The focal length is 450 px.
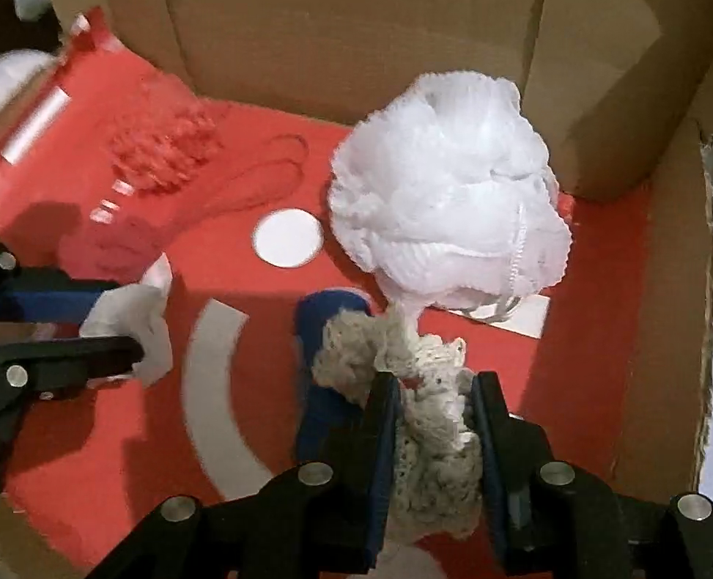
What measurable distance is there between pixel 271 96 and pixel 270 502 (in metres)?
0.233

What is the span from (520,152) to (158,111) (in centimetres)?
17.0

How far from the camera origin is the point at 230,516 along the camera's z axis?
0.077 meters

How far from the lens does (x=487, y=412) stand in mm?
100

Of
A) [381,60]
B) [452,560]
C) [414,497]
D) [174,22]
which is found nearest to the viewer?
[414,497]

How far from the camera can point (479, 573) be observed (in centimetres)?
13.1

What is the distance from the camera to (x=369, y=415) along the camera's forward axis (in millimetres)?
102

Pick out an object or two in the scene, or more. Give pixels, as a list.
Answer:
- white mesh pouf (442, 184)

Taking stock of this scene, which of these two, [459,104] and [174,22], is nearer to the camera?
[459,104]

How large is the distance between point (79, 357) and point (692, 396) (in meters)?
0.173

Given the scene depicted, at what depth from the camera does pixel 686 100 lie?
131 millimetres

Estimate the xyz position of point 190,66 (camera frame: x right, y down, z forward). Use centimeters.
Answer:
(-11.3, -14.1, 25.4)

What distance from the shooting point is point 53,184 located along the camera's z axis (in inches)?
9.13

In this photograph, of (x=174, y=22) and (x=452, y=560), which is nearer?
(x=452, y=560)

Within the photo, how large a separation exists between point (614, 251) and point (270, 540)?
0.179 metres

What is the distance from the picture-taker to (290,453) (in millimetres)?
162

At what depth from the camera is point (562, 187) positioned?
0.668 feet

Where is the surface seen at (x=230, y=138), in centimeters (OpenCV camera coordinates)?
(-7.6, -8.7, 24.9)
